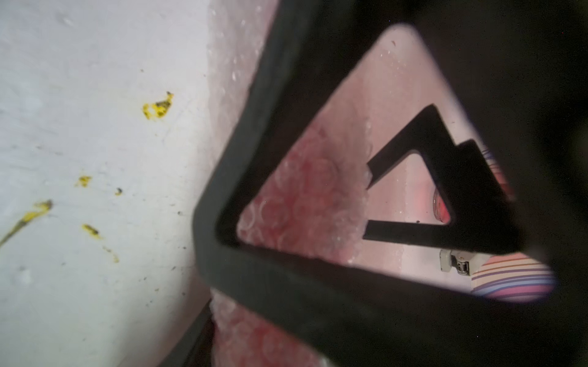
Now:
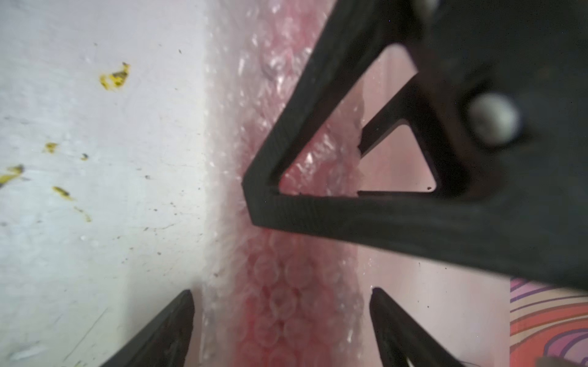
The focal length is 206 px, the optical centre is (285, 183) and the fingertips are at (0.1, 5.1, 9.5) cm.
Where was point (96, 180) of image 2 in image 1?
[128, 217]
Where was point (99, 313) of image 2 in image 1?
[117, 361]
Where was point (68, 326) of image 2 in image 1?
out of view
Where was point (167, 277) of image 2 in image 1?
[189, 319]
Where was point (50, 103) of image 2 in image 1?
[89, 132]
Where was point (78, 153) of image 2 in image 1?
[112, 188]
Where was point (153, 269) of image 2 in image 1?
[176, 311]
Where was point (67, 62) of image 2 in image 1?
[112, 89]
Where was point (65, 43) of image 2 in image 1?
[112, 68]
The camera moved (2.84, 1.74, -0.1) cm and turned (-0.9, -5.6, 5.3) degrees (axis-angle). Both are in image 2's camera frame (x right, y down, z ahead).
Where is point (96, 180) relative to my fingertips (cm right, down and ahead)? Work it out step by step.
In image 1: (128, 217)
Lens distortion: small
With the camera's turn undone = (128, 217) rotated by (0.9, 5.6, -5.3) degrees = (161, 224)
Parallax in x = 161 - 96 = 65 px
Pixels from centre = 161 - 285 = -124 px
Depth = (focal length * move right - pixels from centre * move ahead) / parallax = (206 * 2.84 - (-124) * (-0.1)) / 65 = (585.04 - 12.4) / 65 = 572.64 / 65 = 8.8 cm
Right of the camera = (x - centre x) * depth / focal length = (96 - 285) * 8.8 / 206 = -8.1 cm
Down from the camera = (y - centre y) * depth / focal length = (180 - 183) * 8.8 / 206 = -0.1 cm
From the fingertips = (right, down, depth) - fingertips = (-8.1, -0.1, 8.8) - (0.1, 5.1, 9.5) = (-8.2, -5.2, -0.7) cm
Between the fingers? no
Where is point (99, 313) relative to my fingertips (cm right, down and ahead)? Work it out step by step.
In image 1: (117, 361)
Lens distortion: small
With the camera's turn undone = (117, 361) rotated by (0.9, 5.6, -5.3) degrees = (165, 357)
Parallax in x = 165 - 99 = 66 px
Pixels from centre = 165 - 285 = -120 px
Depth = (focal length * move right - pixels from centre * move ahead) / parallax = (206 * 2.84 - (-120) * (-0.1)) / 66 = (585.04 - 12) / 66 = 573.04 / 66 = 8.7 cm
Right of the camera ~ -7.9 cm
Down from the camera ~ 5.1 cm
From the fingertips = (right, down, depth) - fingertips = (-7.9, 5.1, 8.7) - (0.1, 5.1, 9.5) = (-8.0, 0.0, -0.8) cm
Between the fingers? no
